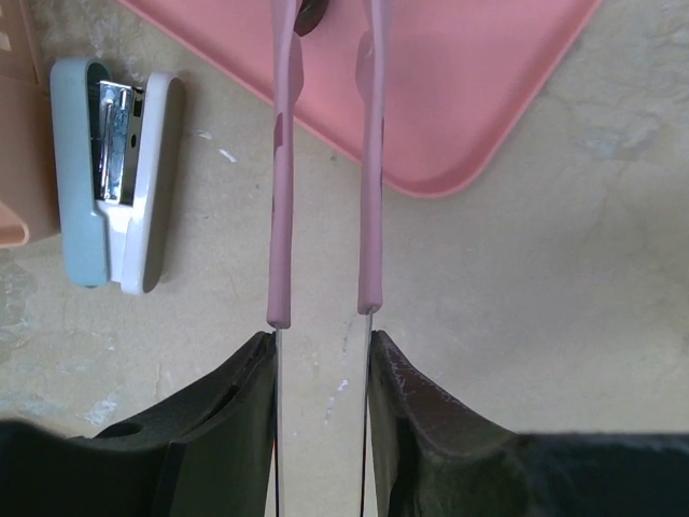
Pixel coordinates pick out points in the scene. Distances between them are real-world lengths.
Distance (point (335, 77), point (99, 320)) = 0.177 meters.
point (335, 77) distance from viewpoint = 0.225 meters.
3D distance between point (48, 321) and point (36, 80) = 0.121 meters.
estimated 3D distance, point (201, 306) to point (631, 374) = 0.254 meters.
